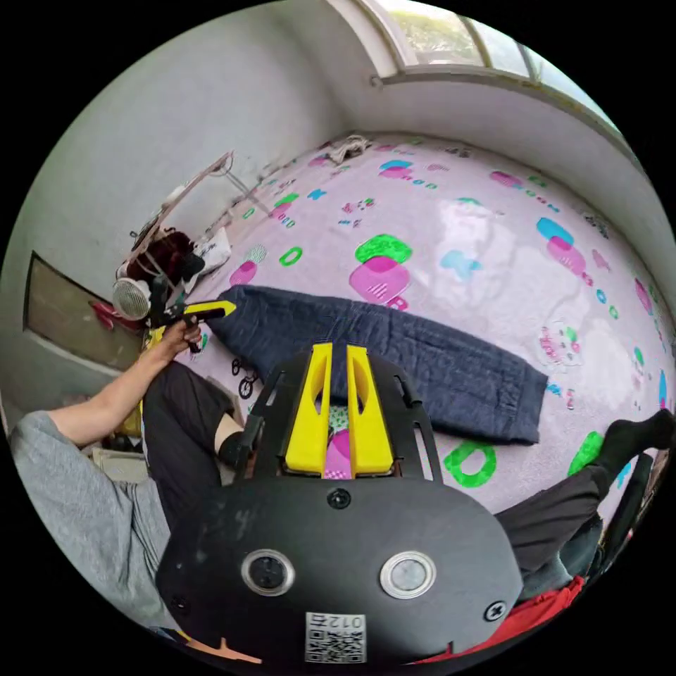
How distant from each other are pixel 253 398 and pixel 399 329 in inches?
19.58

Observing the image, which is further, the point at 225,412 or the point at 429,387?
the point at 225,412

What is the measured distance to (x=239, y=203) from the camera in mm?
1512

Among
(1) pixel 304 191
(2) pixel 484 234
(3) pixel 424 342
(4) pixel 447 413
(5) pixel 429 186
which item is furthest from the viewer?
(1) pixel 304 191

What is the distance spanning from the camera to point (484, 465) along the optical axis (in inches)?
12.50

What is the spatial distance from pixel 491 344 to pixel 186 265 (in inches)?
58.94

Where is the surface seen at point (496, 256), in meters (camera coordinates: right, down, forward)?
(0.503, -0.280, 0.478)

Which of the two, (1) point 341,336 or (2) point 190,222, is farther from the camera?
(2) point 190,222

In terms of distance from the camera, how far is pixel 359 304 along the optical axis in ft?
1.672

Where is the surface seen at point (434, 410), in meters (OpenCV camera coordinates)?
(0.190, 0.135, 0.357)

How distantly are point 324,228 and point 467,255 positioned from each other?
59.9cm

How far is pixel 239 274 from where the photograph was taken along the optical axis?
2.958 feet

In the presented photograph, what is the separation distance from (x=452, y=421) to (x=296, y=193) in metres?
1.472

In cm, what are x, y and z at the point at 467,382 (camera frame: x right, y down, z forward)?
(26.4, 7.9, 35.4)

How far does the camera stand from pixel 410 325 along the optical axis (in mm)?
439

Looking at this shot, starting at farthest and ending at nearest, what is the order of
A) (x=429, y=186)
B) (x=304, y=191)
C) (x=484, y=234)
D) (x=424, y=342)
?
(x=304, y=191)
(x=429, y=186)
(x=484, y=234)
(x=424, y=342)

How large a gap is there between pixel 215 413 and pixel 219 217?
79.00 inches

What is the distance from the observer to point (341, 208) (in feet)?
2.704

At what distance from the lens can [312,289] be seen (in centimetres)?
67.4

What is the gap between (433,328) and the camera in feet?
1.376

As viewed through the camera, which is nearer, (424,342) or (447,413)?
(447,413)

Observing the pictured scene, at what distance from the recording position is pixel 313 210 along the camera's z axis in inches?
35.62

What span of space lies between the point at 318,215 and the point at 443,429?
3.329ft
